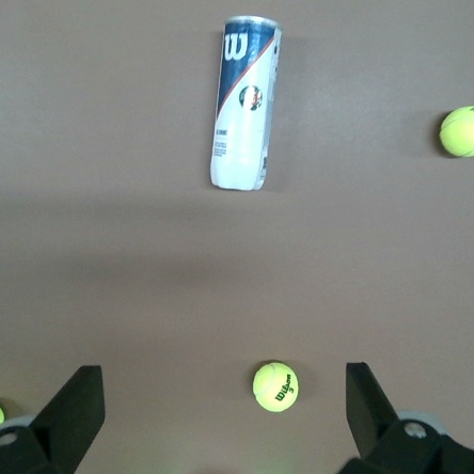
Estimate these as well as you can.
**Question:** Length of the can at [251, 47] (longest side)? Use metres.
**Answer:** 0.208 metres

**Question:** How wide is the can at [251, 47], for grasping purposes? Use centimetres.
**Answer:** 6.9 centimetres

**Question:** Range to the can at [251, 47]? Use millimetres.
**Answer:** 495 millimetres

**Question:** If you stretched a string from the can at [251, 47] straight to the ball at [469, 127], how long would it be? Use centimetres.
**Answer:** 30.0 centimetres

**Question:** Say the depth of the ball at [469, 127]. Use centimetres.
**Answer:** 53.6 centimetres

